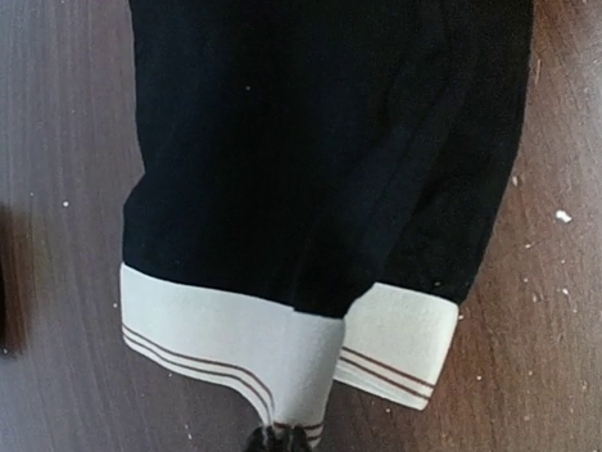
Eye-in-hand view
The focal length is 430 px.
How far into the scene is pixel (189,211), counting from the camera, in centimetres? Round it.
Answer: Looks like 16 cm.
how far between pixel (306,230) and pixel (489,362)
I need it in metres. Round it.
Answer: It comes to 0.08 m.
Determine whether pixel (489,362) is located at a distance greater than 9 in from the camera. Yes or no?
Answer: no
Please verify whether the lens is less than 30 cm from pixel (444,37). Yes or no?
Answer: yes
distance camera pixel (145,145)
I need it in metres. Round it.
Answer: Pixel (145,145) sits about 0.19 m away.
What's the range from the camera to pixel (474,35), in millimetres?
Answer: The depth is 116 mm.
